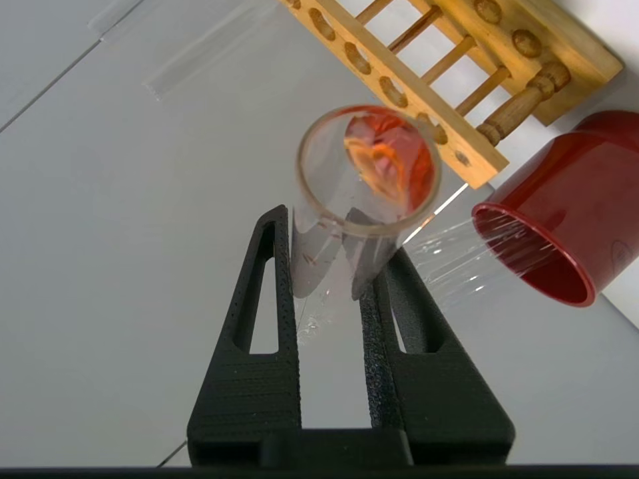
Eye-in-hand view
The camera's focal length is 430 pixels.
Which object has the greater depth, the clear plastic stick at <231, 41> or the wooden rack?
The clear plastic stick.
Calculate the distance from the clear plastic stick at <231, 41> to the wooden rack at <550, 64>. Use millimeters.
339 mm.
